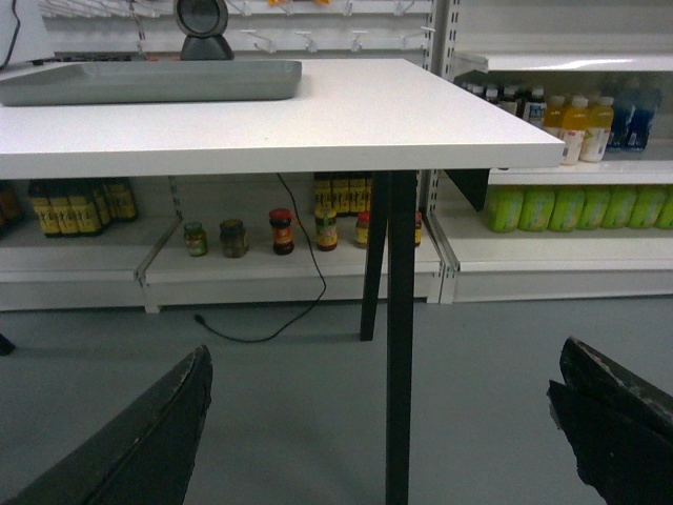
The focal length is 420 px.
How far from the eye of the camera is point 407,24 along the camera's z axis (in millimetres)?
1336

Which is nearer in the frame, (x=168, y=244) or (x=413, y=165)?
(x=413, y=165)

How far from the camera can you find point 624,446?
0.08 m

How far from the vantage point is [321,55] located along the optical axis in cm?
137.0

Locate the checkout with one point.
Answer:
(368, 116)

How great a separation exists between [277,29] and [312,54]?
13.1 centimetres

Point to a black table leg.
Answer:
(400, 337)

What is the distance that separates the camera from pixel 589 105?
1270 millimetres

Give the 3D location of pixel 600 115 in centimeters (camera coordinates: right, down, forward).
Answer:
(77.0, -43.8, 124.5)

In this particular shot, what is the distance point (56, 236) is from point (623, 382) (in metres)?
1.74

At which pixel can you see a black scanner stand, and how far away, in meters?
[205, 26], 0.778 meters

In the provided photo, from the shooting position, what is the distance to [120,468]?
6.4cm

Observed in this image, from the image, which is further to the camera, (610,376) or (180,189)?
(180,189)

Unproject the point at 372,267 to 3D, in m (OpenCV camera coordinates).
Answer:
(0.070, 0.016, 1.023)

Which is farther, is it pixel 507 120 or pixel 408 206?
pixel 408 206

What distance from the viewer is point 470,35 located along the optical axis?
1356 mm

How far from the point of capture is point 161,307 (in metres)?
1.39

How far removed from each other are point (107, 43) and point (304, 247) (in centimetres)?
89.9

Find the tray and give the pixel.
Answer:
[147,82]

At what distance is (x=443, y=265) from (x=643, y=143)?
809 mm

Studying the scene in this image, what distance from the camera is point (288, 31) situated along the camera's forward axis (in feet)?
4.35
